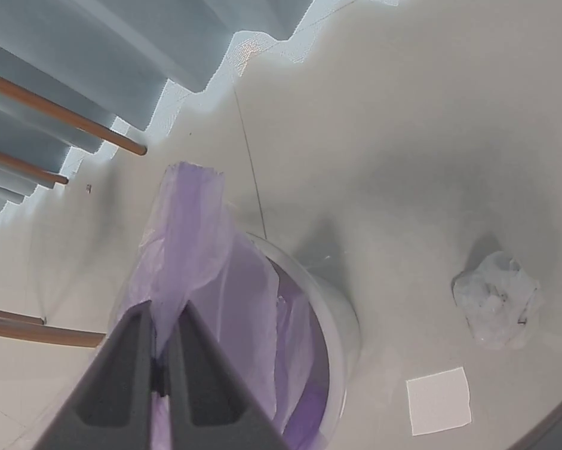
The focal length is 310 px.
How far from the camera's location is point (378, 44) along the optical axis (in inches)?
18.39

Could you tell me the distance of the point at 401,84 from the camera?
0.448 metres

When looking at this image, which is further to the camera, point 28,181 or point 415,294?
point 28,181

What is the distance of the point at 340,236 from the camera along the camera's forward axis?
469 millimetres

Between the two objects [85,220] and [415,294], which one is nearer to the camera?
[415,294]

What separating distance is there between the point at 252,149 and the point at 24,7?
0.474 meters

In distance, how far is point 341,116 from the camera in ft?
1.588

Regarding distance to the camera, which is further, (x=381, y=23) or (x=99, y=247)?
(x=99, y=247)

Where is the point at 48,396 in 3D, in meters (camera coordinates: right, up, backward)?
(-0.465, -0.421, -0.540)

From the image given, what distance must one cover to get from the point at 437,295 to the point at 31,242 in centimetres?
98.2

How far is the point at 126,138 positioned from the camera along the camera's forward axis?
593mm

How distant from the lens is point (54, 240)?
697 mm

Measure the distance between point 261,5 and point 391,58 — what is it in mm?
227

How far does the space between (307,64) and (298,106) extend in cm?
8.2

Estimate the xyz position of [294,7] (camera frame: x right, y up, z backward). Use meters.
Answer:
(0.049, 0.380, -0.487)

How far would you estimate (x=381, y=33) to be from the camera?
0.467 m

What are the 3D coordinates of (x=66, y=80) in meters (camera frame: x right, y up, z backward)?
(-0.381, 0.256, -0.429)

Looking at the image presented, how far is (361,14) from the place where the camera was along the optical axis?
48.5 cm

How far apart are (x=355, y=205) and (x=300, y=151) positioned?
0.406ft

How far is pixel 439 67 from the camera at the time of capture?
42.5cm

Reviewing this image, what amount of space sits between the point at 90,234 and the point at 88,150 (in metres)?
0.207
